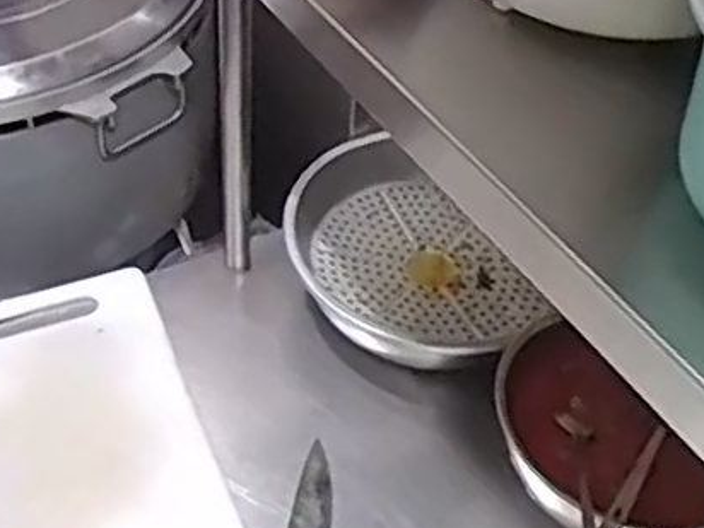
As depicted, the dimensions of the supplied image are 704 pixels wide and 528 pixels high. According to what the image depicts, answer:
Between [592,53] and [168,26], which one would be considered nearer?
[592,53]

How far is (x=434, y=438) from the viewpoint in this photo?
81.7 cm

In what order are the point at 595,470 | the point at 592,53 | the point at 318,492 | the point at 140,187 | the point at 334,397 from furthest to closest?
1. the point at 140,187
2. the point at 334,397
3. the point at 318,492
4. the point at 595,470
5. the point at 592,53

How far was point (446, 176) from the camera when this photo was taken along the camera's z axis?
745 millimetres

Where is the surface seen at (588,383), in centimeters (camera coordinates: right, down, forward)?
(17.0, 8.6, 73.1)

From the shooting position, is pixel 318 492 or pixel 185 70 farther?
pixel 185 70

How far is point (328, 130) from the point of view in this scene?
0.873 metres

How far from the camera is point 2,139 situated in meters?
0.855

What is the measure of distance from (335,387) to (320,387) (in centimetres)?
1.3

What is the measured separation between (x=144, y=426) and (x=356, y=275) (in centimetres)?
22.7

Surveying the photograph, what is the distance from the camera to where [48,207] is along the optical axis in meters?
0.978

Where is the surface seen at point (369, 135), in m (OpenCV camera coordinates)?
(0.017, -0.122, 0.924)

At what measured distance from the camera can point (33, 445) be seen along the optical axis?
0.769 m

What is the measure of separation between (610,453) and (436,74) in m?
0.285

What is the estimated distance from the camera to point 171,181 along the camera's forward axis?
1014mm

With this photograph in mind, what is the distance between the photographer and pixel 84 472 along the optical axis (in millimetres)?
759

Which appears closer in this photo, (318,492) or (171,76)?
(318,492)

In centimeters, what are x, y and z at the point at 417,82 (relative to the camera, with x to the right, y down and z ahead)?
(4.5, -12.5, 67.2)

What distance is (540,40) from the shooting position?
22.55 inches

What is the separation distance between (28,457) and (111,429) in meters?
0.068

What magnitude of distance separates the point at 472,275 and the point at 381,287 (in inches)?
3.29

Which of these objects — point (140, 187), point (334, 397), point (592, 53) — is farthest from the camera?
point (140, 187)

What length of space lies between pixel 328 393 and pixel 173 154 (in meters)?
0.312
